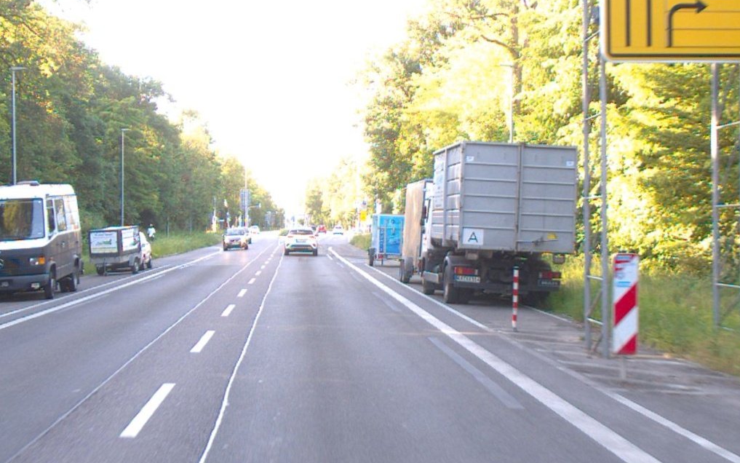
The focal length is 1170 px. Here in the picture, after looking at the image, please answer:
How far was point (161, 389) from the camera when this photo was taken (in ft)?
36.3

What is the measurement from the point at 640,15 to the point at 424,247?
1853cm

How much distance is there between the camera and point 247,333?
55.4 ft

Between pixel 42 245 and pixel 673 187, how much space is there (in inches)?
653

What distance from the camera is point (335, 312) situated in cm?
2092

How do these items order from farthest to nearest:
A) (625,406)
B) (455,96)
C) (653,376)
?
(455,96)
(653,376)
(625,406)

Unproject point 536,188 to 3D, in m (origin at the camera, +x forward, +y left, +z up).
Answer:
(23.46, -3.31, 0.82)

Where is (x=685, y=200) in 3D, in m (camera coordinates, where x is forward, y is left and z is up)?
(32.15, -8.54, 0.80)

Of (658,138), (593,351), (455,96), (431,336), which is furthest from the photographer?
(455,96)

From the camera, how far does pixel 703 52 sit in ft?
47.3

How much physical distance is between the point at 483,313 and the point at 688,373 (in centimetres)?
826

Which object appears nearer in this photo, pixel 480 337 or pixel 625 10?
pixel 625 10

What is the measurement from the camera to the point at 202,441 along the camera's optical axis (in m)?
8.43

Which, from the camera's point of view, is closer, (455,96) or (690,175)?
(690,175)

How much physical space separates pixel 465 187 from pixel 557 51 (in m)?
19.1

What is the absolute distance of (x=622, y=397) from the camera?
36.4ft

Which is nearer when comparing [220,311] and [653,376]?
[653,376]

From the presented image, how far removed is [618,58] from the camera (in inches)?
564

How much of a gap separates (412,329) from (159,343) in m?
4.13

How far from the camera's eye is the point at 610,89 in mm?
40063

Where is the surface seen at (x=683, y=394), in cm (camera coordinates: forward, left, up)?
(1155, -304, -151)

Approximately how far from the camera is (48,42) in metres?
54.8

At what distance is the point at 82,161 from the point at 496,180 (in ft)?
181
